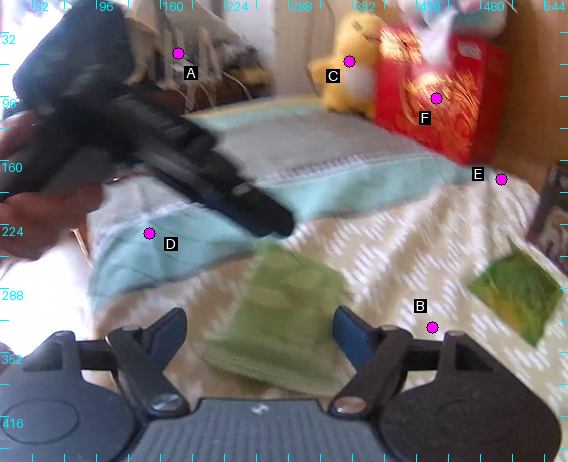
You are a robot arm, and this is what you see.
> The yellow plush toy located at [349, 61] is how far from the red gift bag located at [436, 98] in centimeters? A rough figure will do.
~19 cm.
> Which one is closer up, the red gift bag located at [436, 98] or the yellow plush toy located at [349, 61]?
The red gift bag.
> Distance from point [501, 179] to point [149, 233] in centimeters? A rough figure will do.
~45 cm.
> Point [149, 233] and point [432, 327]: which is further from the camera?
Point [149, 233].
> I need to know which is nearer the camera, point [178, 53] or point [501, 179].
Point [501, 179].
